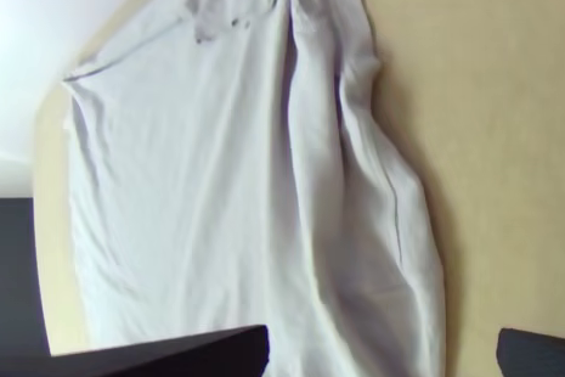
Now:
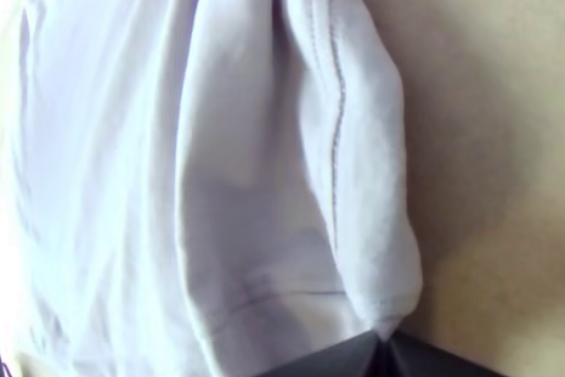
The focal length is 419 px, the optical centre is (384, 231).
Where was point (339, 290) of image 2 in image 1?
[395, 287]
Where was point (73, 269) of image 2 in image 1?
[182, 311]
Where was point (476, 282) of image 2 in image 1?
[461, 274]
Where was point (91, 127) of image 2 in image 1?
[193, 208]
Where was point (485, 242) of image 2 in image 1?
[462, 255]
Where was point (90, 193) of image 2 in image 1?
[199, 255]
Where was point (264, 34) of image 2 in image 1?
[338, 160]
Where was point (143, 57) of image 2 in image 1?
[237, 161]
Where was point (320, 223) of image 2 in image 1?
[382, 256]
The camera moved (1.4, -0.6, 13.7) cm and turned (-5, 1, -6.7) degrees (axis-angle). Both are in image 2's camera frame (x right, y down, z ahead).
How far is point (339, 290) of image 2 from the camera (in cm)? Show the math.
Same point in image 1: (395, 287)
Lens distortion: small
With the camera's turn undone = (395, 287) rotated by (5, -1, 6.7) degrees = (383, 251)
Disparity in x = 383 - 339 = 44 px
Pixels from centre = 383 - 384 = -1 px
Depth = (focal length * move right - pixels from centre * move ahead) / disparity = (419 * 1.4 - (-1) * 13.7) / 44 = (586.6 - (-13.7)) / 44 = 600.3 / 44 = 13.6 cm
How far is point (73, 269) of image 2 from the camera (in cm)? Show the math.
Same point in image 1: (182, 311)
Lens distortion: too large to triangulate
Estimated depth ≈ 24.8 cm
